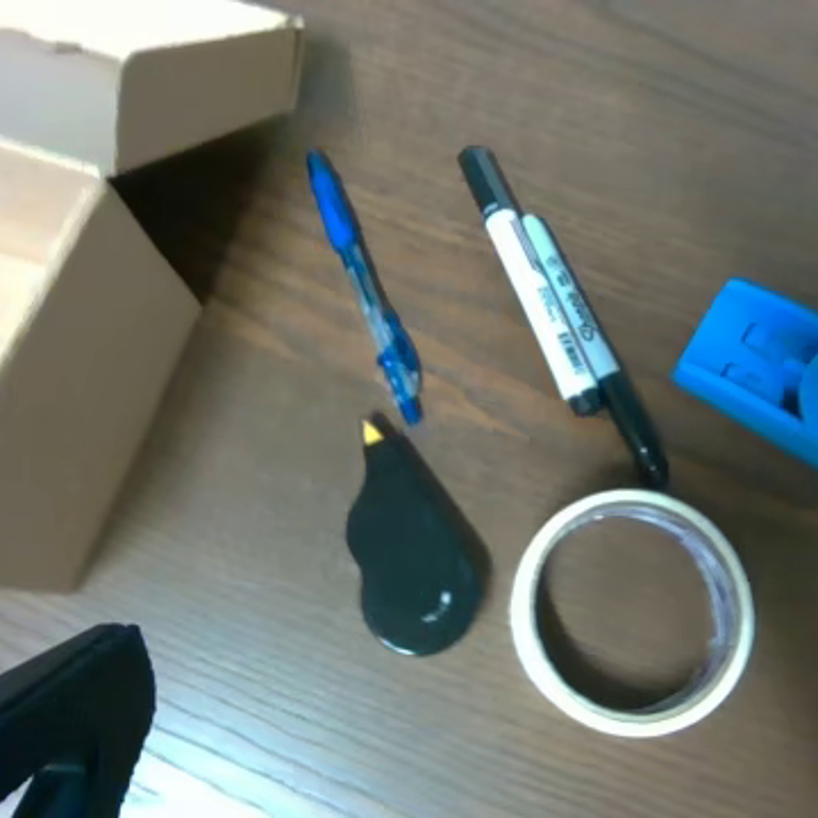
Turn the picture a quarter turn counterclockwise: would the blue plastic block at (x=794, y=376) be below or above the tape roll?
Answer: Above
Is the horizontal gap from the tape roll to the right edge bigger than half the image width?
Answer: No
If this image were projected onto a see-through screen, is the blue plastic block at (x=794, y=376) on the left or right for viewers on the projector's side?
Answer: Right
